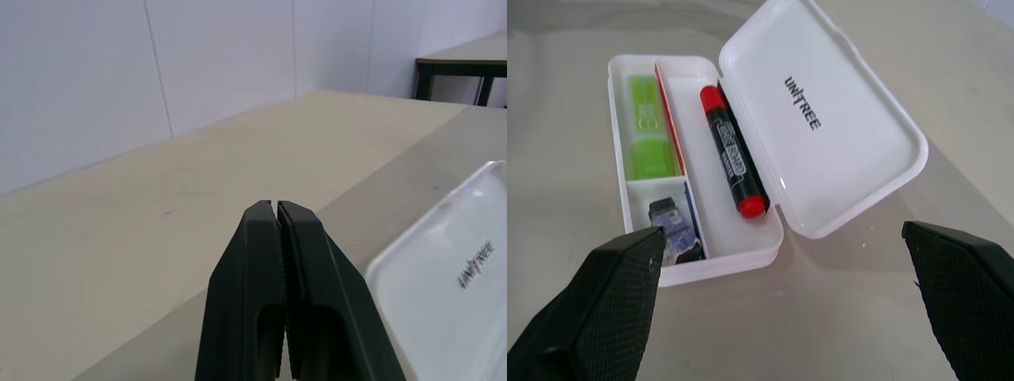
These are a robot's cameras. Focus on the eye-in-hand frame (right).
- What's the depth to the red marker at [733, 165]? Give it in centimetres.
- approx. 23.4 centimetres
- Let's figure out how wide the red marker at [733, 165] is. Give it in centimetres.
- approx. 1.9 centimetres
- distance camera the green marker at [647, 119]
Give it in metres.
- approx. 0.249 metres
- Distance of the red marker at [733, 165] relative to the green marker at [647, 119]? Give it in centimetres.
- approx. 7.3 centimetres
